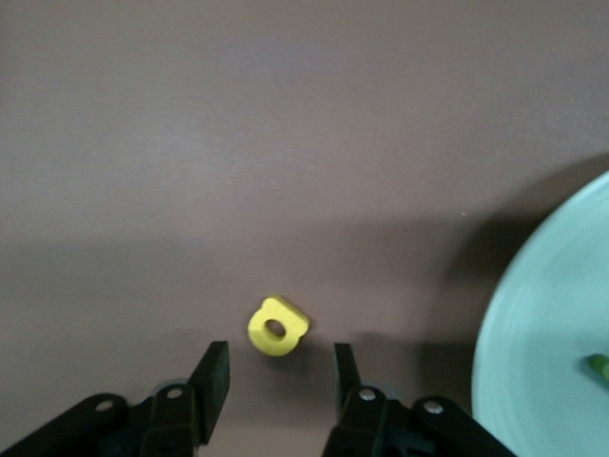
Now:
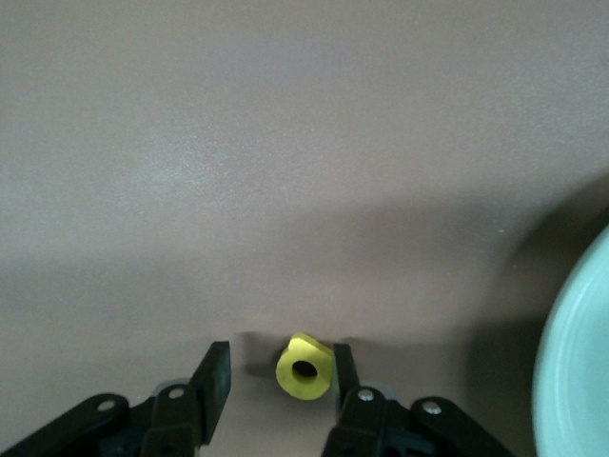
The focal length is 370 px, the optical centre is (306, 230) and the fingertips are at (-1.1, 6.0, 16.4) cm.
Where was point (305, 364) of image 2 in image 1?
[276, 323]
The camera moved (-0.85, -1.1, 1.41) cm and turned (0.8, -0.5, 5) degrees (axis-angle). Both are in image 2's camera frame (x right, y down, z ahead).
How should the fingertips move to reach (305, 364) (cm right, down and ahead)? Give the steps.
In image 1: (276, 323)
Lens distortion: small
Without the rotation = (276, 323) rotated by (-0.8, 0.5, -5) degrees = (288, 331)
Shift in y = 331 - 364 = -33 px
Pixels from centre = 331 - 230 = 101 px
Depth = (focal length * move down - pixels from centre * move ahead) / shift = (370 * (-1.1) - 101 * 1.41) / (-33) = (-407 - 142.41) / (-33) = -549.41 / (-33) = 16.6 cm
Right of the camera = (x - centre x) * depth / focal length = (305 - 306) * 16.6 / 370 = 0.0 cm
Down from the camera = (y - centre y) * depth / focal length = (364 - 230) * 16.6 / 370 = 6.0 cm
From the fingertips = (right, down, depth) - fingertips = (0.0, 6.0, 16.6) - (-1.1, 6.0, 16.4) = (1.1, 0.0, 0.2) cm
Between the fingers? yes
